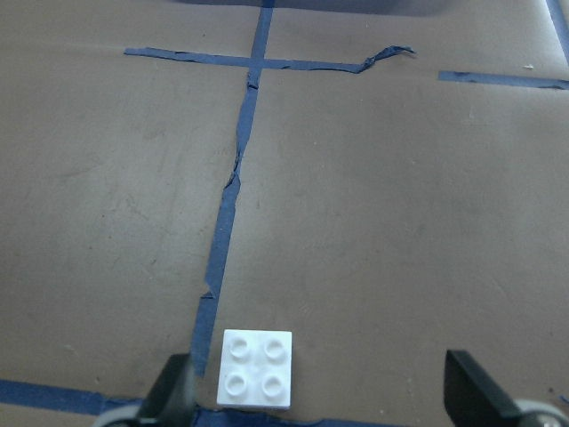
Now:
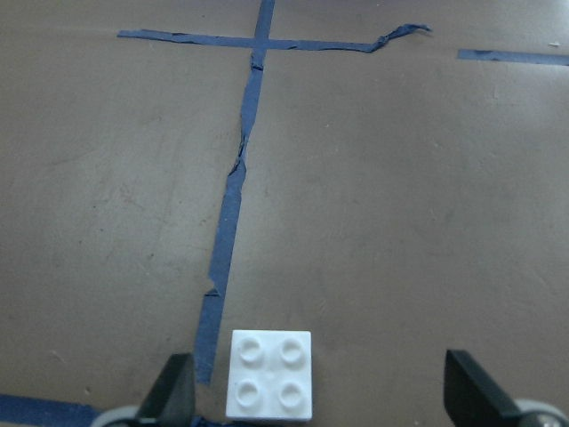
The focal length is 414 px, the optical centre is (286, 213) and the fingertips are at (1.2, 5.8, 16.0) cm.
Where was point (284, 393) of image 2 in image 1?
[266, 384]
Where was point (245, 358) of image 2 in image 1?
[234, 354]
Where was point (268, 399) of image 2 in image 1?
[253, 390]
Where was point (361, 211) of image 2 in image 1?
[342, 223]
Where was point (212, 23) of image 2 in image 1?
[211, 42]
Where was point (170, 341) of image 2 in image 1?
[170, 337]
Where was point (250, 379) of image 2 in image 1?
[238, 372]
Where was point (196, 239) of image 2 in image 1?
[194, 247]
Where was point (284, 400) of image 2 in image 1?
[267, 390]
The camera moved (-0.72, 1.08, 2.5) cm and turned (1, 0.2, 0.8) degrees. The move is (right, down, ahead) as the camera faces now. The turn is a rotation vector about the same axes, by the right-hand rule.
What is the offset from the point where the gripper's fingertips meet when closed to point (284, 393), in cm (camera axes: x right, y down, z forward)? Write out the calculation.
In image 1: (266, 384)
Lens distortion: small
With the camera's turn undone = (266, 384) rotated by (-1, -0.2, -0.8) degrees = (267, 393)
Parallax in x = 267 - 284 = -17 px
Pixels from centre = 267 - 286 = -19 px
Depth = (focal length * move right - pixels from centre * move ahead) / parallax = (414 * (-0.72) - (-19) * 2.5) / (-17) = (-298.08 - (-47.5)) / (-17) = -250.58 / (-17) = 14.7 cm
Right of the camera = (x - centre x) * depth / focal length = (284 - 286) * 14.7 / 414 = -0.1 cm
Down from the camera = (y - centre y) * depth / focal length = (393 - 213) * 14.7 / 414 = 6.4 cm
Offset = (right, down, depth) - fingertips = (-0.1, 6.4, 14.7) - (1.2, 5.8, 16.0) = (-1.3, 0.6, -1.3) cm
Between the fingers? yes
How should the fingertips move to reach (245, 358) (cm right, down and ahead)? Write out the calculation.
In image 1: (234, 354)
Lens distortion: small
With the camera's turn undone = (234, 354) rotated by (-1, -0.2, -0.8) degrees = (234, 363)
Parallax in x = 234 - 245 = -11 px
Pixels from centre = 234 - 286 = -52 px
Depth = (focal length * move right - pixels from centre * move ahead) / parallax = (414 * (-0.72) - (-52) * 2.5) / (-11) = (-298.08 - (-130)) / (-11) = -168.08 / (-11) = 15.3 cm
Right of the camera = (x - centre x) * depth / focal length = (245 - 286) * 15.3 / 414 = -1.5 cm
Down from the camera = (y - centre y) * depth / focal length = (358 - 213) * 15.3 / 414 = 5.4 cm
Offset = (right, down, depth) - fingertips = (-1.5, 5.4, 15.3) - (1.2, 5.8, 16.0) = (-2.7, -0.4, -0.7) cm
Between the fingers? maybe
